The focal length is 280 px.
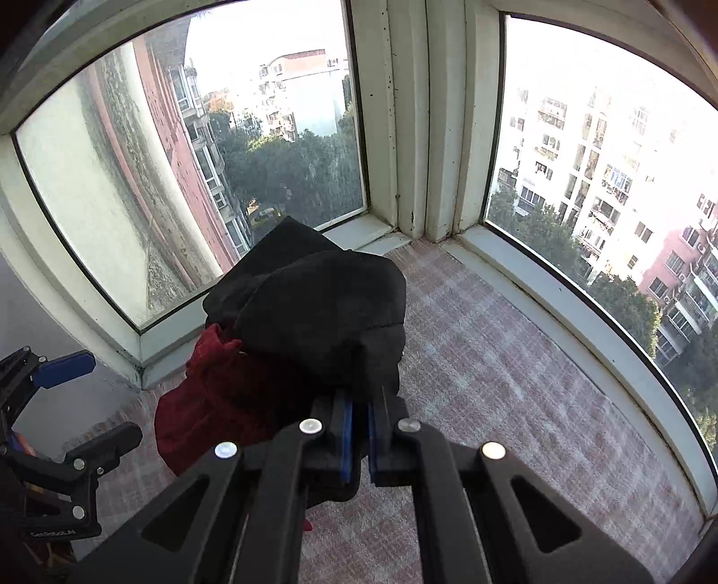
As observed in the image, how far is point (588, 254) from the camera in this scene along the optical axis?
0.232m

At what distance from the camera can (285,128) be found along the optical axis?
9.07 inches

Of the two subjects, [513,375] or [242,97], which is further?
[513,375]

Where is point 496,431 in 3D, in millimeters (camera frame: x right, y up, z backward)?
(122, -111, -203)

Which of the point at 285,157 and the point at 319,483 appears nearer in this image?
the point at 319,483

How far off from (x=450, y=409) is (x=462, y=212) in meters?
0.230

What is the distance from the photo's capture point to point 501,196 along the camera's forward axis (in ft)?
0.988

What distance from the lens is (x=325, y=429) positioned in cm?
7.2

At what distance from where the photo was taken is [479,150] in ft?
0.827

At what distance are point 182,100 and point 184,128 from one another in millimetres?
28

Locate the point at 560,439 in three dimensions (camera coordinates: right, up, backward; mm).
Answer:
(188, -125, -182)

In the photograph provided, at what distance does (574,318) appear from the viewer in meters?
0.242

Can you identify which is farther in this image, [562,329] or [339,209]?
[339,209]

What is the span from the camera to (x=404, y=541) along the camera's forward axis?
6.11 inches

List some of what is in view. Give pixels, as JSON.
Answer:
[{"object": "black garment", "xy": [323, 315]}]

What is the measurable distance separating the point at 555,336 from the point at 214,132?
1.318 ft

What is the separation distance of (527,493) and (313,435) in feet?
0.193

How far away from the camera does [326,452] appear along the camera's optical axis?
6.7cm
